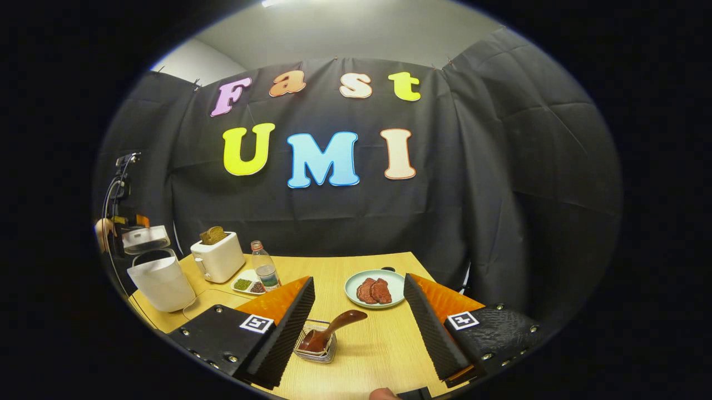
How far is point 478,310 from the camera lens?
2.53 inches

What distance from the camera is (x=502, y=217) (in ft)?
1.74

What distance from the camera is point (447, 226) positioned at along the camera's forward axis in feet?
2.50

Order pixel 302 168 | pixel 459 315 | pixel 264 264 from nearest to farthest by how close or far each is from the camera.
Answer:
1. pixel 459 315
2. pixel 264 264
3. pixel 302 168

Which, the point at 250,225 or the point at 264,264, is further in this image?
the point at 250,225

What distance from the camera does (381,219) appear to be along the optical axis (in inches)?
32.82

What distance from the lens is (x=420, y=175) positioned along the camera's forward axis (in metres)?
0.83

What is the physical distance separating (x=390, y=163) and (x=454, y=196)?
0.35 meters

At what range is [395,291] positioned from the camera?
46.0 cm

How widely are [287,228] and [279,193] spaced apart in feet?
0.65

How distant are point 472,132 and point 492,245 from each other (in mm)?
602

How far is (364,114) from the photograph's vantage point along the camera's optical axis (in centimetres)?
80.5

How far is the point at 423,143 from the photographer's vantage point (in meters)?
0.83

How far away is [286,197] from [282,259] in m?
0.34

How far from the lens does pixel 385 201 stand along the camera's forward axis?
2.721ft

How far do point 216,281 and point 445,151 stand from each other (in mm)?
1206

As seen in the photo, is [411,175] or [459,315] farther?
[411,175]

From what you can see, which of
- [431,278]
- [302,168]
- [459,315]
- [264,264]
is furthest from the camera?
[302,168]

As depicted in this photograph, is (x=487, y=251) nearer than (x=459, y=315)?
No

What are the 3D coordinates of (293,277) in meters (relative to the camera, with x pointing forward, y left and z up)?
(0.583, 0.238, -0.313)

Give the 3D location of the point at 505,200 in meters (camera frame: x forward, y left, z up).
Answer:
(0.522, -0.582, 0.012)

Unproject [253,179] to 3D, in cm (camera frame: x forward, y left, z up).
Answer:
(79.3, 52.5, 13.7)

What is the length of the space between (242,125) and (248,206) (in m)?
0.52
